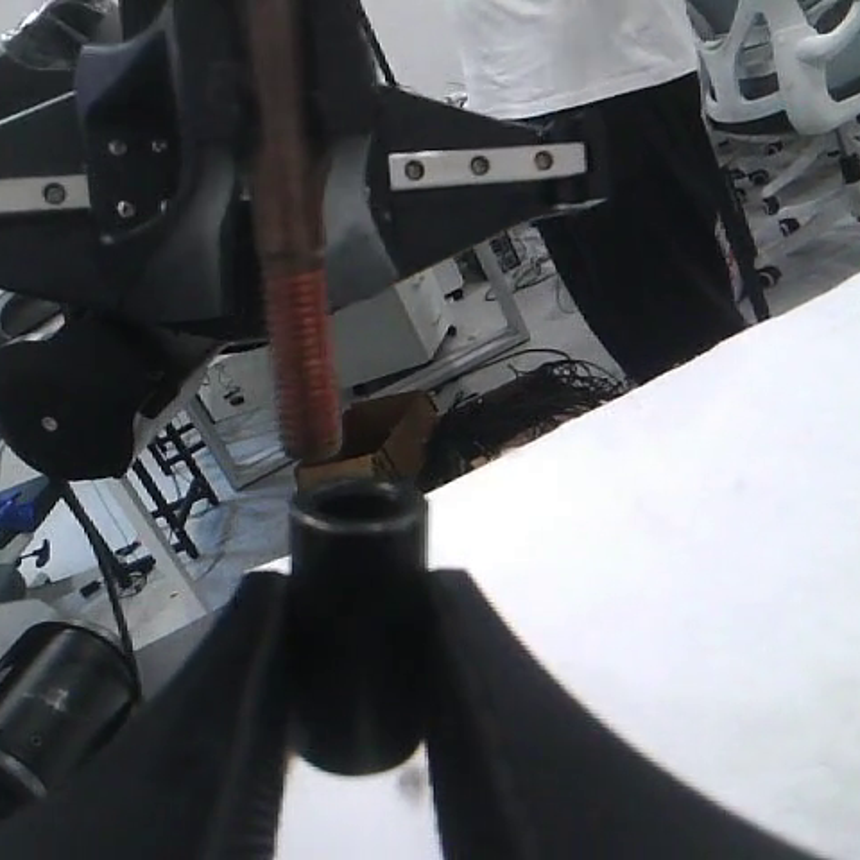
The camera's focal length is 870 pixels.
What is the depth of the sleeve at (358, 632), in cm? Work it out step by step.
True size ≈ 3.6 cm
Edge pixels: (358, 479), (358, 774)
Size in the image = 774 − 479 = 295 px
Depth = focal length × true size ÷ size in the image = 870 × 3.6 ÷ 295 = 10.6 cm
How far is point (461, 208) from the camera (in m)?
0.209
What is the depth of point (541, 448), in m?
0.755
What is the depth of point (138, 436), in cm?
31.3
